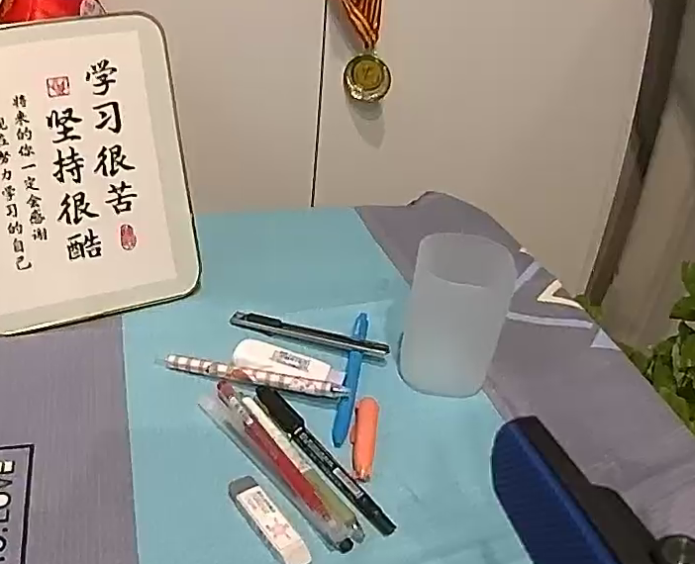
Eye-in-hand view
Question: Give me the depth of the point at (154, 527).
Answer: Roughly 30.1 centimeters from the viewpoint.

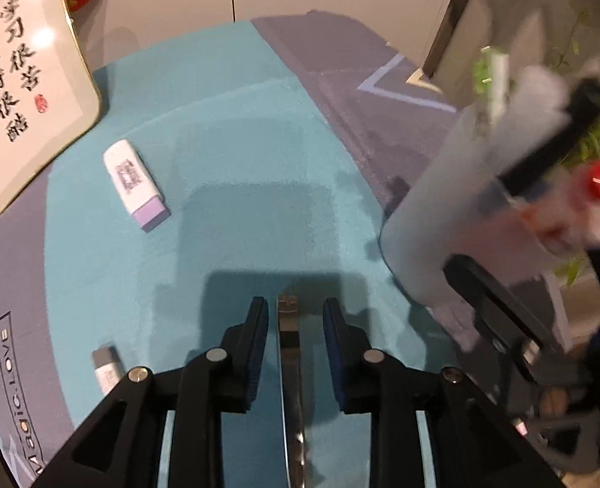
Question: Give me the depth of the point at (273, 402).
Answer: Roughly 11.7 centimeters from the viewpoint.

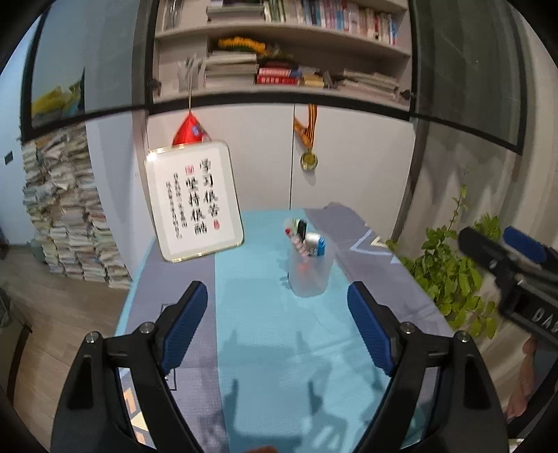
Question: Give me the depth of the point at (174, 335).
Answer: Roughly 7.1 centimeters from the viewpoint.

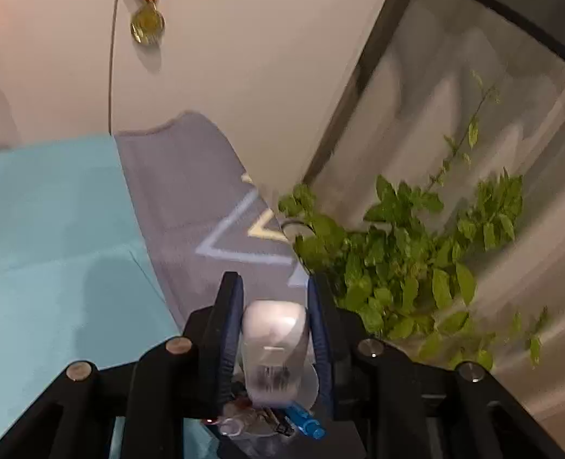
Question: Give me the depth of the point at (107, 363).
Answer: Roughly 24.0 centimeters from the viewpoint.

